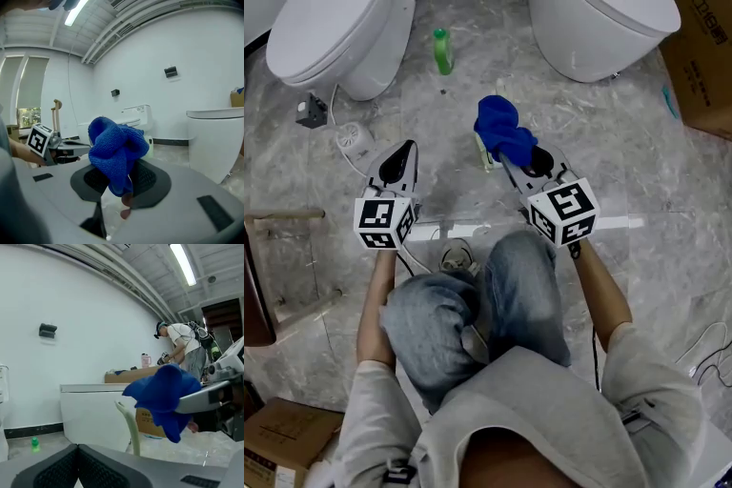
Please tell me the depth of pixel (39,289) as seen from the camera. Give it in metres. Answer: ~1.06 meters
How far into the scene is pixel (47,444), counting from the camera? Give it in metres. Answer: ~0.63 meters
camera to the cloth at (163,396) distance pls
Give it in metres. Answer: ~0.19 meters
Which is closer: pixel (78,334), pixel (122,407)? Answer: pixel (122,407)
Camera distance of pixel (131,333)? Give it in metres. Answer: ~2.33 meters
